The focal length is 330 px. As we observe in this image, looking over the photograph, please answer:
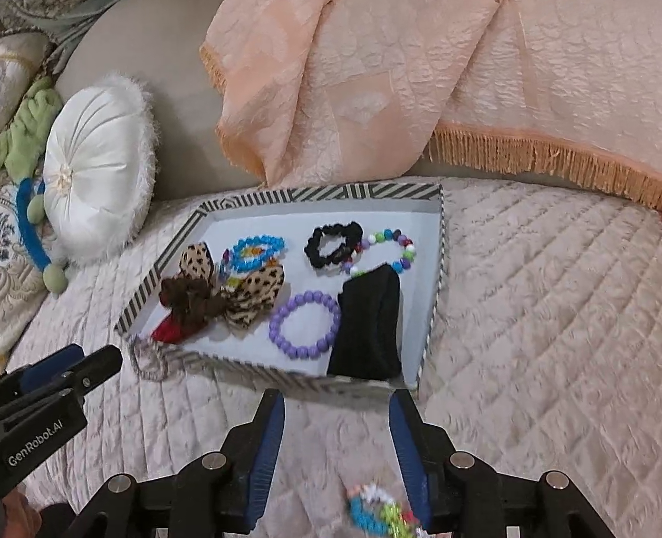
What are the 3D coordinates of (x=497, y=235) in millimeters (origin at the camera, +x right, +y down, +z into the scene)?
(168, -39, 301)

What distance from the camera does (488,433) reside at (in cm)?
17.8

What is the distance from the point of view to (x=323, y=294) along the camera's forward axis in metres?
0.294

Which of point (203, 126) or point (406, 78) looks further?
point (203, 126)

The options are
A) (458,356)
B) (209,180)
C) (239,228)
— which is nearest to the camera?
(458,356)

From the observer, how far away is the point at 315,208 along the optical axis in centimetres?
39.4

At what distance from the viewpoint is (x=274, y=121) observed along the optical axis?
0.414 m

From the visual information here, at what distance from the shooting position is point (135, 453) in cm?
22.5

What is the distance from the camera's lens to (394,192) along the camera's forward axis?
1.138 ft

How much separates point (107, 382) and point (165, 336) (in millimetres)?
110

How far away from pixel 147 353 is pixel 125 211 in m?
0.297

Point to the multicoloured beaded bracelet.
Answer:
[384,520]

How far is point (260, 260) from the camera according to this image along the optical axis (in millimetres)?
345

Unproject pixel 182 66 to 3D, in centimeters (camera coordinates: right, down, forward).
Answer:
(-25.1, -36.2, 44.3)

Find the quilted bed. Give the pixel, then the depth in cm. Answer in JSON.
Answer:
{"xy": [566, 364], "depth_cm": 19.2}

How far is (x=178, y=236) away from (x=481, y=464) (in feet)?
1.394

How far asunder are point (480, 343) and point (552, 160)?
0.261m

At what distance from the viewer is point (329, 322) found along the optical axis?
10.89 inches

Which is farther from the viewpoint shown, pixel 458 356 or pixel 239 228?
pixel 239 228
